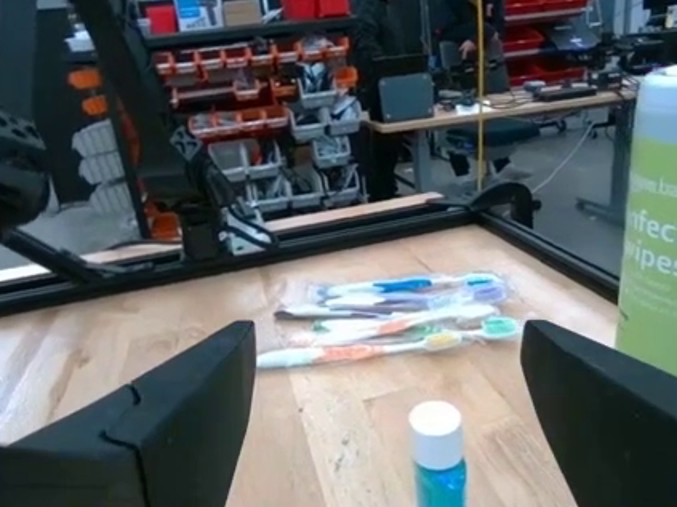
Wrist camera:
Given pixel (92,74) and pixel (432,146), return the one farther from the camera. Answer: Pixel (432,146)
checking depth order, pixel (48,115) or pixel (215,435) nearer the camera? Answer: Pixel (215,435)
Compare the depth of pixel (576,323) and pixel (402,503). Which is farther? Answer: Pixel (576,323)
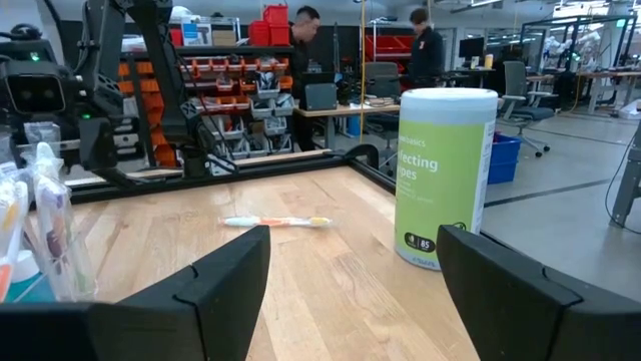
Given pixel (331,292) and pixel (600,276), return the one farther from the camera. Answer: Pixel (600,276)
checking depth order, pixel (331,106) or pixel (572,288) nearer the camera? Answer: Pixel (572,288)
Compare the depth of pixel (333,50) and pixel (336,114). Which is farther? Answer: Pixel (333,50)
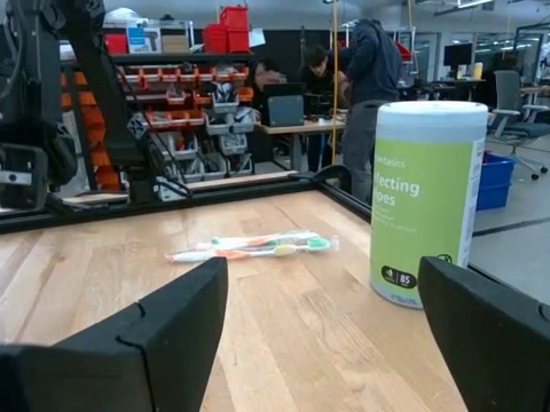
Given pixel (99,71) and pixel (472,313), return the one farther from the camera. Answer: Pixel (99,71)
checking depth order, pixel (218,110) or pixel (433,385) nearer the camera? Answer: Pixel (433,385)
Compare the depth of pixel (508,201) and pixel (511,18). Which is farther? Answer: Pixel (511,18)
